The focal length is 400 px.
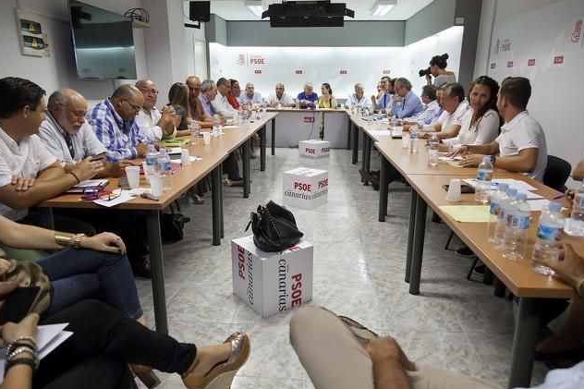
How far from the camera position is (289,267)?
220 cm

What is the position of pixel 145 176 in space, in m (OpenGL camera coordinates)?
(-0.85, 0.11, -2.32)

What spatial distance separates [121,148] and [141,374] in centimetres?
187

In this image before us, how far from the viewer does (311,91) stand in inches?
349

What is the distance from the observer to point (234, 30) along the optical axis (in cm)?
1036

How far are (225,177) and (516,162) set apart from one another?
362 cm

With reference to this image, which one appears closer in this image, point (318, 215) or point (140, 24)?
point (318, 215)

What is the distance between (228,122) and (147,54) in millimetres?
1568

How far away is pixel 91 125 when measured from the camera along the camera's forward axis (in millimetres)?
2910

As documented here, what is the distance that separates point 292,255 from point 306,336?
3.28ft

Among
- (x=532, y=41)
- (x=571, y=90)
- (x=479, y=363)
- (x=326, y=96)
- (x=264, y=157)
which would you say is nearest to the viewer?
(x=479, y=363)

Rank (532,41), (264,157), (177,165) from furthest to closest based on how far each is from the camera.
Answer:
(264,157) → (532,41) → (177,165)

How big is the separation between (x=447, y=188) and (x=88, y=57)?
3674mm

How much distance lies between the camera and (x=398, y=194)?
4713mm

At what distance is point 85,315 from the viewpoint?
126cm

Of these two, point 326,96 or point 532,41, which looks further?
point 326,96

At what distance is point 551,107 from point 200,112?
4078 mm

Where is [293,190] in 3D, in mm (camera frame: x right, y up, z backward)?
(14, 38, -4168)

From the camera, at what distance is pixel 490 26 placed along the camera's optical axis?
5753 mm

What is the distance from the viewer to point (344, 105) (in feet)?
30.2

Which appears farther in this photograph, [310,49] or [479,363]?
[310,49]

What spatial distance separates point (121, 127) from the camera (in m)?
3.10

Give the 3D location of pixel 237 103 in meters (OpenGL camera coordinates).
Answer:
(-1.05, 1.75, -7.79)
